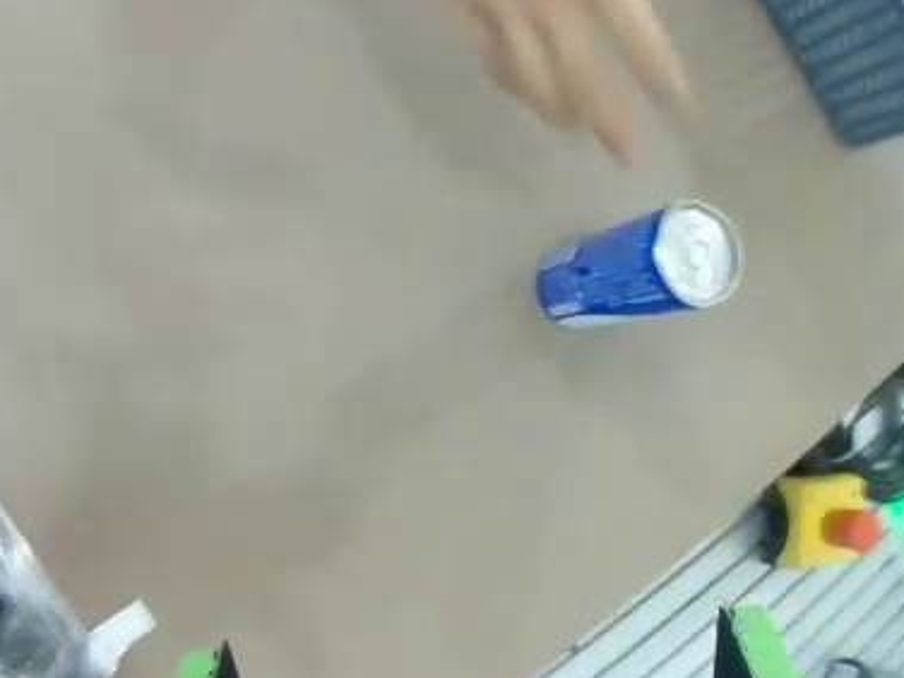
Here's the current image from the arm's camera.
Estimate the distance from the camera to the blue can at <671, 260>. In metres, please. Number only.
Answer: 0.405
Confirm or deny: the blue can at <671, 260> is wider than 0.02 m.
Answer: Yes.
